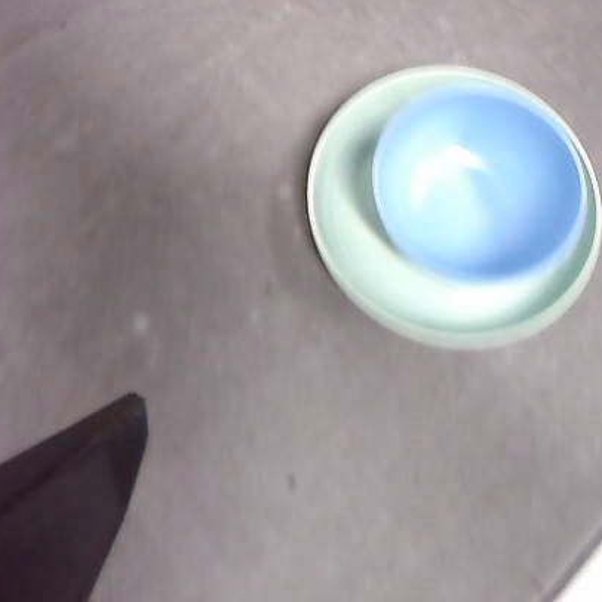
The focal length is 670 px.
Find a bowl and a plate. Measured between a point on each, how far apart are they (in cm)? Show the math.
Bowl: pixel (478, 184), depth ≈ 46.9 cm
Plate: pixel (341, 224), depth ≈ 44.6 cm
Offset across the image ≈ 9.8 cm
Depth offset = 46.9 - 44.6 = 2.3 cm
Straight-line distance = √(offset across the image² + depth offset²) = √(9.8² + 2.3²) = 10.1 cm
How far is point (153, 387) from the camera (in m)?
0.408
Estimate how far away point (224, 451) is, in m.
0.401
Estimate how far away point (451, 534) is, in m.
0.404
